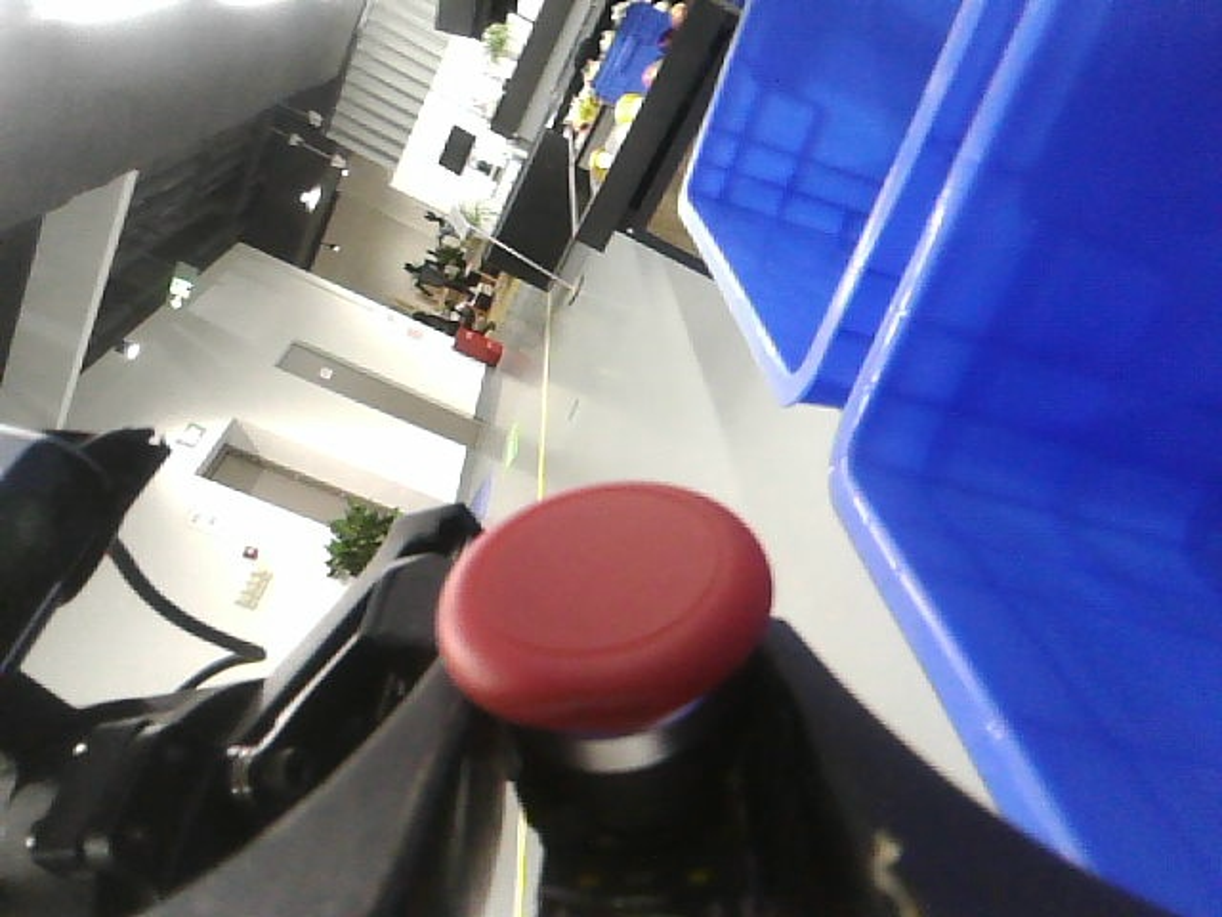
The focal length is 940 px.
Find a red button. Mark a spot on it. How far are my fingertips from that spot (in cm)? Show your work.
Where the fingertips would meet: pixel (629, 694), depth: about 11.7 cm
Red button: pixel (596, 612), depth: about 9.3 cm
Ahead = object depth - fingertip depth = 9.3 - 11.7 = -2.4 cm
Right of the fingertips: about -0.4 cm
Down from the fingertips: about -1.4 cm
Total distance = sqrt(ahead^2 + right^2 + down^2) = sqrt((-2.4)^2 + (-0.4)^2 + (-1.4)^2) = 2.8 cm
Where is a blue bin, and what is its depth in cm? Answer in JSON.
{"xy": [1028, 469], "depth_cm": 33.7}
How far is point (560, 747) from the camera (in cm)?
9.0
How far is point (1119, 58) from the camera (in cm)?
28.5
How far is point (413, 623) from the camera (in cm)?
20.3
